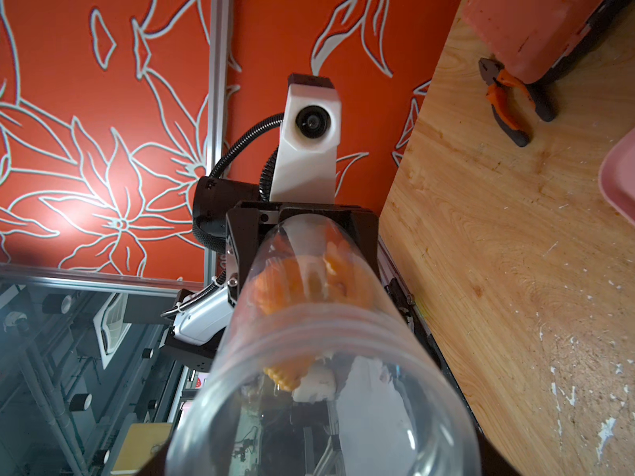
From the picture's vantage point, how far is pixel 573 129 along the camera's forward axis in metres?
0.27

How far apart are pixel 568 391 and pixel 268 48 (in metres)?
0.65

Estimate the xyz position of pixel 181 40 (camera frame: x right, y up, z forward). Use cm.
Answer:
(-25.4, 34.8, 50.4)

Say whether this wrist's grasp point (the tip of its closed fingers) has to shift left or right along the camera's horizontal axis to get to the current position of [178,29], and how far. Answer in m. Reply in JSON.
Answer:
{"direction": "left", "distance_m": 0.261}

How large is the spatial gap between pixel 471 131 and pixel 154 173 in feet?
2.14

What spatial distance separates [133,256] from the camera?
2.400ft

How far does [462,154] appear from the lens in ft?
1.38

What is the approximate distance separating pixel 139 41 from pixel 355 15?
408mm

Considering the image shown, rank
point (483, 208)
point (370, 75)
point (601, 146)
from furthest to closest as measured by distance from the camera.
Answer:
point (370, 75), point (483, 208), point (601, 146)

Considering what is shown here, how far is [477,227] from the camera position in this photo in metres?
0.37

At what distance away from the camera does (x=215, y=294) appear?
394mm

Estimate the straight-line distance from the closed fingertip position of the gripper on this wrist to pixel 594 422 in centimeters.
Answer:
28.7

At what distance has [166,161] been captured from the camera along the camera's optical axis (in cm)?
61.4

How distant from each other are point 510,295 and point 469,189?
158 millimetres

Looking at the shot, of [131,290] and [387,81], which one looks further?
[131,290]

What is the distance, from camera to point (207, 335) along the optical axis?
17.24 inches

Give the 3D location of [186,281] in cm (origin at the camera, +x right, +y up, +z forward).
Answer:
(-37.8, -11.7, 79.1)

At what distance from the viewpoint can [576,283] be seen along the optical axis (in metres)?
0.25

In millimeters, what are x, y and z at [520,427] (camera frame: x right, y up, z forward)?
(221, -191, 284)

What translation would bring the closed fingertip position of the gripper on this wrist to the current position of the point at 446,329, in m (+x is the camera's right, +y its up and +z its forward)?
(0.197, -0.083, 0.313)

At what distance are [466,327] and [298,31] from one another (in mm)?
569

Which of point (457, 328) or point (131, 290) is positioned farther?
point (131, 290)

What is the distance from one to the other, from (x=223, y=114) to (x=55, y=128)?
33.9cm

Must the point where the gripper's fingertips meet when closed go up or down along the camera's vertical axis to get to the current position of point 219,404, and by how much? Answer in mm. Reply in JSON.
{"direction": "up", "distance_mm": 19}

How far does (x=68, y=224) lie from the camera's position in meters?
0.67

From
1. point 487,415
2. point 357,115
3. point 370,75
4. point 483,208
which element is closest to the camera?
point 487,415

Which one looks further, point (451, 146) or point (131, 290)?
point (131, 290)
